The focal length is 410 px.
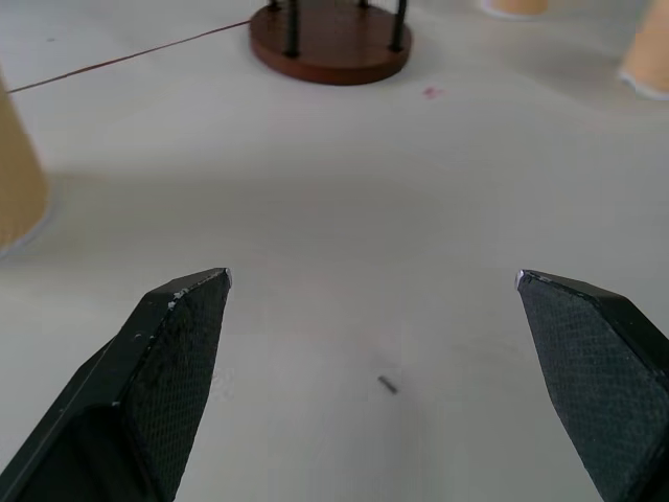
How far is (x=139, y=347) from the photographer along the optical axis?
0.062 m

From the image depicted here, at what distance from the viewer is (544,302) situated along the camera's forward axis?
88mm

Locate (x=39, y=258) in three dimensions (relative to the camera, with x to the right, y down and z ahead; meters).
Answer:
(-0.101, 0.002, 0.140)

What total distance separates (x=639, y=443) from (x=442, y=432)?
0.056 metres

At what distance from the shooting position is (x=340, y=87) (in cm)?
21.8

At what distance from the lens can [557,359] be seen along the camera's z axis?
8.4 cm

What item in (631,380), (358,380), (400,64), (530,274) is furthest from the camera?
(400,64)

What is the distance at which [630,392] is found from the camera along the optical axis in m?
0.063

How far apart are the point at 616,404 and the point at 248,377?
0.079m

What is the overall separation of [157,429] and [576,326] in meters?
0.075

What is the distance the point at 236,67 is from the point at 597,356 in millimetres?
219

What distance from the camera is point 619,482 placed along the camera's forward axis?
2.55 inches

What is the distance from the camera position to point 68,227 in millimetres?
149

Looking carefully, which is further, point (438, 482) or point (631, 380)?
point (438, 482)

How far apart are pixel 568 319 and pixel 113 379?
80mm

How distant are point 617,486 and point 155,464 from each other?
0.239ft

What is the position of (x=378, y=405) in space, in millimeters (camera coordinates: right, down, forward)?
(13, 43, 116)

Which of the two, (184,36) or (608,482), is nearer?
(608,482)

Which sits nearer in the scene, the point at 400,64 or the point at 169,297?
the point at 169,297

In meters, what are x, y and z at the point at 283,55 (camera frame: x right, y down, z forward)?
(-0.027, -0.106, 0.223)

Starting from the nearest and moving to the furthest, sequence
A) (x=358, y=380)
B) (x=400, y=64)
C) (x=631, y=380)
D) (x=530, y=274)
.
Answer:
(x=631, y=380) < (x=530, y=274) < (x=358, y=380) < (x=400, y=64)

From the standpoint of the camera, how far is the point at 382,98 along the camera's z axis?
21.5 cm

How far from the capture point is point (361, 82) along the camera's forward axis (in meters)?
0.228
